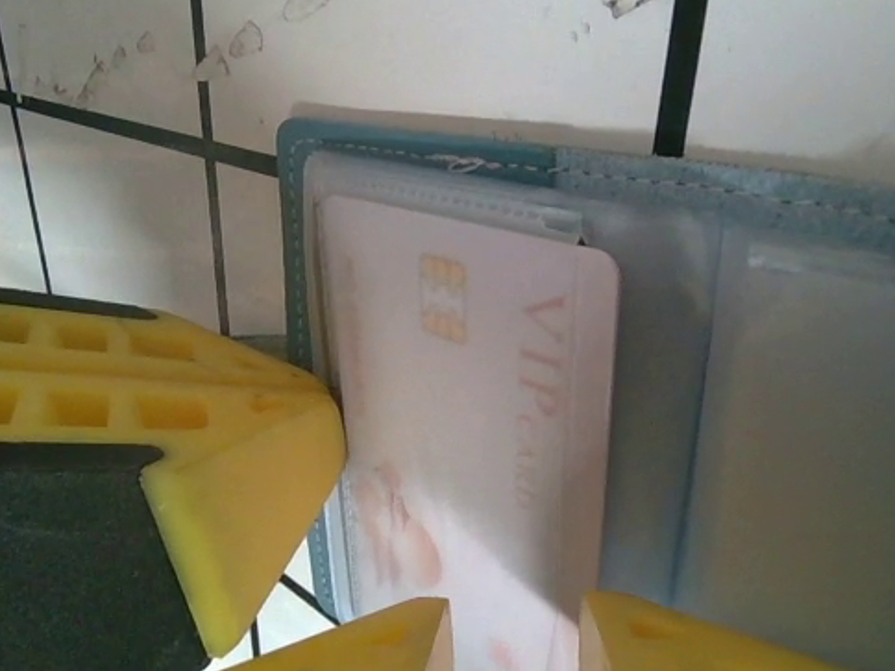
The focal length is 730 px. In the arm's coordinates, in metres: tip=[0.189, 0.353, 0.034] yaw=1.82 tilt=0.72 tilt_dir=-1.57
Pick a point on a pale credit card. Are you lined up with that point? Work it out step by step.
Pale credit card: at (468, 344)
Spot straight below the gripper: (565, 592)
Gap right in the image ≈ -0.016 m
Gap up in the image ≈ 0.033 m
Image right, in the arm's axes = (cos(yaw), sin(yaw)) = (cos(1.82), sin(1.82)) = (-0.247, 0.969)
Image up, in the arm's axes = (-sin(yaw), cos(yaw)) = (-0.969, -0.247)
Move = gap right × image right + gap up × image up = -0.016 × (-0.247, 0.969) + 0.033 × (-0.969, -0.247) = (-0.028, -0.024) m
New position = tip + move = (0.189, 0.353) + (-0.028, -0.024) = (0.161, 0.329) m
Length of the move = √((-0.028)² + (-0.024)²) = 0.037 m
Lined up (within 0.02 m)? 0.037 ≥ 0.02, so no
